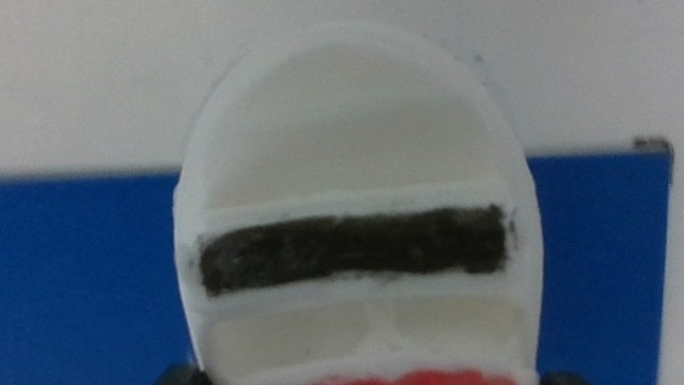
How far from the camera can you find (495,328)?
11.3 centimetres

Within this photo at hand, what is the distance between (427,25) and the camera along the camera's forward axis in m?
0.17

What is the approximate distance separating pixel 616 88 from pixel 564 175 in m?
0.02

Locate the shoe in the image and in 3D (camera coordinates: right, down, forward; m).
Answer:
[361,336], at (0.003, 0.020, 0.109)

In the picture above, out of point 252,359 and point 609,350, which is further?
point 609,350

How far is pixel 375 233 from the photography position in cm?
11.0

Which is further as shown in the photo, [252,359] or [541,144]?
[541,144]

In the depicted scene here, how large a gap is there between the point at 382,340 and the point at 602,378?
0.10 meters

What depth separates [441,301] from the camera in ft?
0.36

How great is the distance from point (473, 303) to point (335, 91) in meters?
0.04

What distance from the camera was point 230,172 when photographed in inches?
4.50

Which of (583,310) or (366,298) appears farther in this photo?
(583,310)

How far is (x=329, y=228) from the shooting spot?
0.11 meters

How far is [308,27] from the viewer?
0.577 feet

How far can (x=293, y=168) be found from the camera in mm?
114

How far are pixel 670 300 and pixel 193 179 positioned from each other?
0.12 m

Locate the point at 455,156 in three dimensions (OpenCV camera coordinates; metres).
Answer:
(0.016, -0.005, 0.115)

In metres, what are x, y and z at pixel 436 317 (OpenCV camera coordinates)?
(0.013, 0.018, 0.111)
